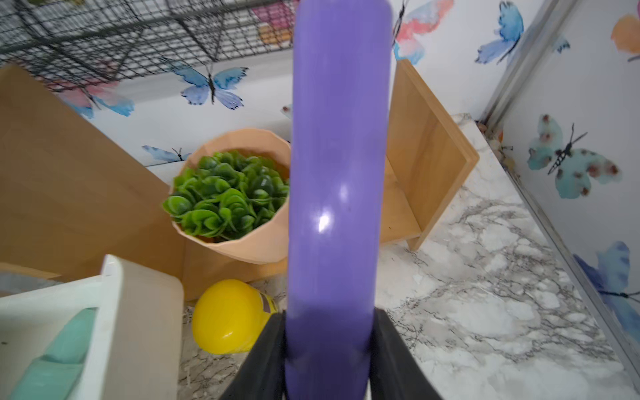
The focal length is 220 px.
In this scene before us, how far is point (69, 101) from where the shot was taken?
400 mm

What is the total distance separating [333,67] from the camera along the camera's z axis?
0.066 m

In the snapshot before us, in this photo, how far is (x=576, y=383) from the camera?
0.273 meters

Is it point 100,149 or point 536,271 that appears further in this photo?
point 536,271

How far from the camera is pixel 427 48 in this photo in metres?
0.395

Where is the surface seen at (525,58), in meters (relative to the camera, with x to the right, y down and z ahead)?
(0.361, -0.231, 0.395)

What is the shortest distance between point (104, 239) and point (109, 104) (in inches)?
12.95

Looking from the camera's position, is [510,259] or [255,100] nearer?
[510,259]

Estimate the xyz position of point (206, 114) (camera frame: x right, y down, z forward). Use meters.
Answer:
(-0.234, -0.159, 0.454)

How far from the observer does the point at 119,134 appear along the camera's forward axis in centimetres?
46.4

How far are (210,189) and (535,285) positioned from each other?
455 millimetres

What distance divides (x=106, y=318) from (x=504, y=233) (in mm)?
498

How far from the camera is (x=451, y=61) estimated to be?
414mm

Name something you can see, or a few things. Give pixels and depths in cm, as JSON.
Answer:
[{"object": "wooden shelf", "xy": [429, 148], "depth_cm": 23.8}, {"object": "purple microphone", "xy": [336, 166], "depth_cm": 6.8}, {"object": "potted green plant", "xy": [228, 197], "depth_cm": 21.1}]

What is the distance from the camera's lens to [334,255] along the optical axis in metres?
0.070

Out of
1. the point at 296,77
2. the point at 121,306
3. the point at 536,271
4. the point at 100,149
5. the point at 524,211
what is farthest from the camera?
the point at 524,211

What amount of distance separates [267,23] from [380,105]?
37.7 centimetres

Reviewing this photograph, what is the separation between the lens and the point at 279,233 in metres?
0.228
